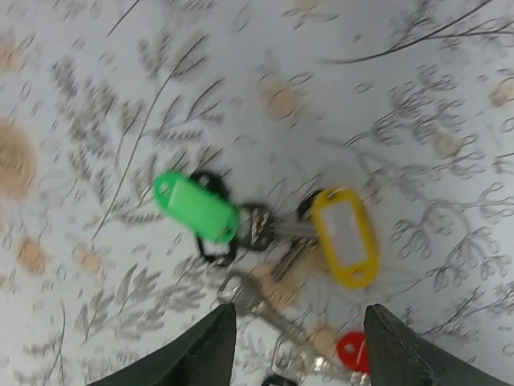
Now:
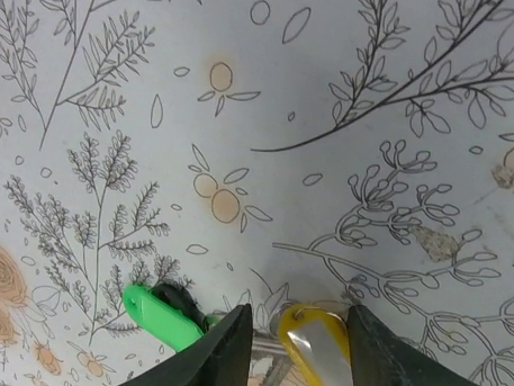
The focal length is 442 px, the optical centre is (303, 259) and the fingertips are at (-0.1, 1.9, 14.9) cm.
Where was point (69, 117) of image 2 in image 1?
[151, 10]
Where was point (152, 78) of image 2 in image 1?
out of view
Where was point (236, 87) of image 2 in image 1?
[319, 9]
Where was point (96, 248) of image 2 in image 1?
[137, 135]
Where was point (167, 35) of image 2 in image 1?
out of view
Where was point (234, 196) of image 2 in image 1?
[293, 96]
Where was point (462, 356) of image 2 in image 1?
[447, 236]
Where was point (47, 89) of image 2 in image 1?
out of view
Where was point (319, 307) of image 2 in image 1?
[349, 190]
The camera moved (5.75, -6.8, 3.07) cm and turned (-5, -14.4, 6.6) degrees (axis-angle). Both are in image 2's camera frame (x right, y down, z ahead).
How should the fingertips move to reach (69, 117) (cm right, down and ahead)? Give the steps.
Same point in image 1: (151, 10)
Lens distortion: small
With the camera's turn undone = (151, 10) rotated by (5, 14.4, -6.6) degrees = (234, -13)
Shift in x = 234 - 69 = 165 px
Pixels from centre = 234 - 303 = -69 px
Depth = (focal length * move right - pixels from centre * move ahead) / shift = (442 * 5.75 - (-69) * 3.07) / 165 = (2541.5 - (-211.83)) / 165 = 2753.33 / 165 = 16.7 cm
Right of the camera ~ -9.0 cm
Down from the camera ~ -5.4 cm
Offset = (right, down, depth) - fingertips = (-9.0, -5.4, 16.7) - (-0.1, 1.9, 14.9) = (-8.9, -7.3, 1.8) cm
Between the fingers? no
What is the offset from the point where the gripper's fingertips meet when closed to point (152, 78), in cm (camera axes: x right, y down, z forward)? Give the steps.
Same point in image 1: out of view, so can't triangulate
Depth by eye ~ 14.4 cm
Right of the camera = (x - centre x) * depth / focal length = (152 - 303) * 14.4 / 442 = -4.9 cm
Down from the camera = (y - centre y) * depth / focal length = (78 - 259) * 14.4 / 442 = -5.9 cm
Offset = (right, down, depth) - fingertips = (-4.9, -5.9, 14.4) - (-0.1, 1.9, 14.9) = (-4.8, -7.8, -0.5) cm
Between the fingers? no
